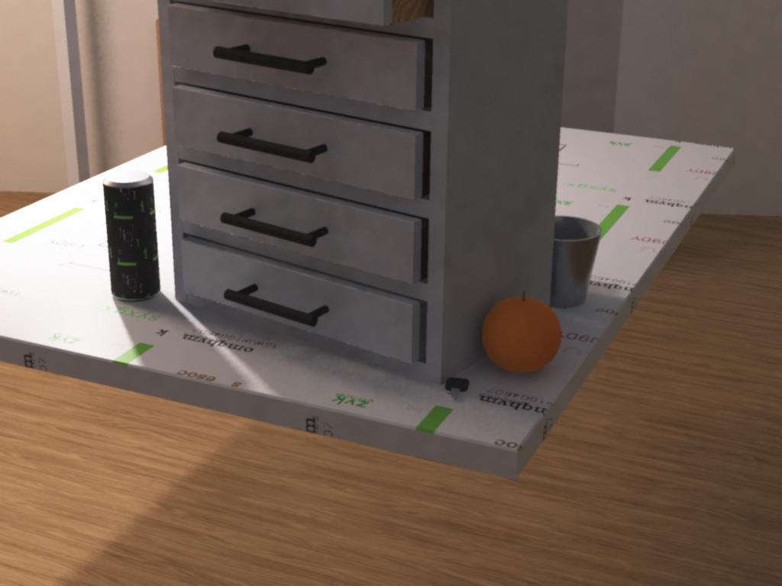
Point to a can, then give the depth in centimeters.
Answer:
(131,235), 132.5 centimeters

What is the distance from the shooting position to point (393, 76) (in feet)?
3.575

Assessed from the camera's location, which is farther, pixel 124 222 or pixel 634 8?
pixel 634 8

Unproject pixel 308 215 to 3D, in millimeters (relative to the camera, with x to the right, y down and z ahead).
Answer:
(-78, -73, 1198)

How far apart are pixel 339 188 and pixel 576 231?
0.323 meters

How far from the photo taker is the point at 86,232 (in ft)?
5.117

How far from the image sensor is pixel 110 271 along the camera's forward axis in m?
1.354

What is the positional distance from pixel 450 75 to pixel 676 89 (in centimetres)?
259.2

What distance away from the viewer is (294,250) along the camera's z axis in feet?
4.012

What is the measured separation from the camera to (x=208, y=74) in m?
1.235

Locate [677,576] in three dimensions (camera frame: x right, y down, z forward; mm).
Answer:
(453, 448, 2002)

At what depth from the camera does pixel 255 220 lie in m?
1.201

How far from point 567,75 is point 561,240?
2.309 metres

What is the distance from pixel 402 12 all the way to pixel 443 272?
23.6cm

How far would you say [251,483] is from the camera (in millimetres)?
2251

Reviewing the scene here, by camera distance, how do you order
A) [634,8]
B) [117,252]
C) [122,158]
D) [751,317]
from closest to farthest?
[117,252]
[751,317]
[634,8]
[122,158]

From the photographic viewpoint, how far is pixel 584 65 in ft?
11.541
